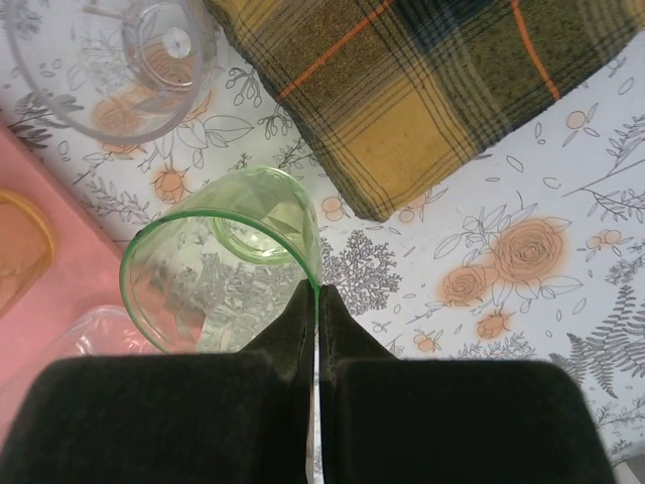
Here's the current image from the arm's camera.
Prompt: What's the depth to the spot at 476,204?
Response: 22.4 centimetres.

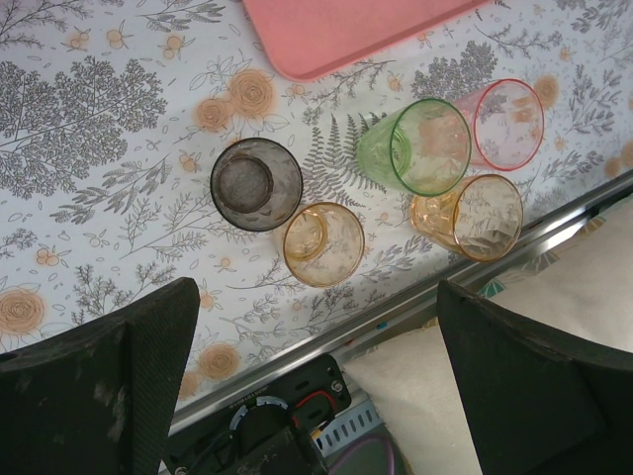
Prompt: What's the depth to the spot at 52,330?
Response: 34.1 centimetres.

